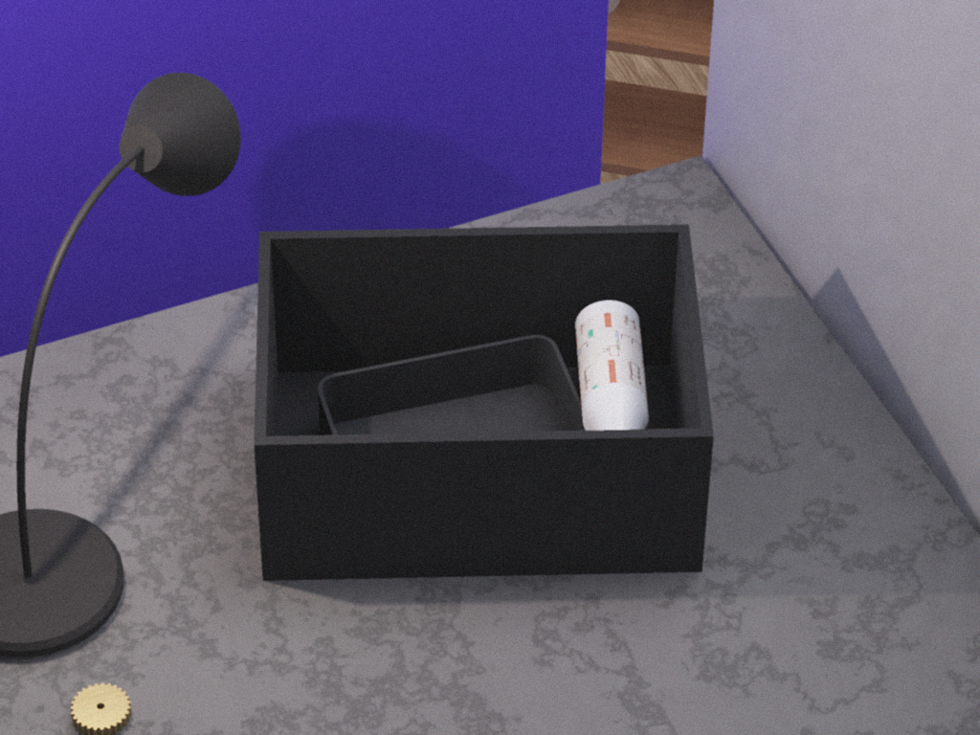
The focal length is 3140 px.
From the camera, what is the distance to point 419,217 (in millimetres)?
3352

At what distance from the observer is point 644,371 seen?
288.5 cm

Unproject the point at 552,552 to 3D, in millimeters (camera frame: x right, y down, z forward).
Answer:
(54, 159, 2692)

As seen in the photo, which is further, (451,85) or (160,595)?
(451,85)

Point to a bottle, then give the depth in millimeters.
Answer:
(611, 367), 2733 millimeters

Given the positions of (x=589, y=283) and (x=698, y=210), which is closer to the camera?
(x=589, y=283)

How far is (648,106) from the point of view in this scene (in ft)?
12.996

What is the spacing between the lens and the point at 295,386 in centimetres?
286.8

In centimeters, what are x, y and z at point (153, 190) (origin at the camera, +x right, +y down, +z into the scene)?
(-34.0, -17.8, 316.9)

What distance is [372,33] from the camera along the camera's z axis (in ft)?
10.329

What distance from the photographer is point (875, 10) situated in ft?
8.745

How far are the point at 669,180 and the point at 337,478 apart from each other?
0.616 meters

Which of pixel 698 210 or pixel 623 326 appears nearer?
pixel 623 326

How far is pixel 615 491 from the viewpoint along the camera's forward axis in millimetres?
2639

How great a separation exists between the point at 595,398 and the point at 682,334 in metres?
0.103

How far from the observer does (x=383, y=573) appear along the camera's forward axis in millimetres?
2704

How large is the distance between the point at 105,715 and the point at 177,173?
0.469 m

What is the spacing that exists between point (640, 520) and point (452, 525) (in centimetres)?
16.0
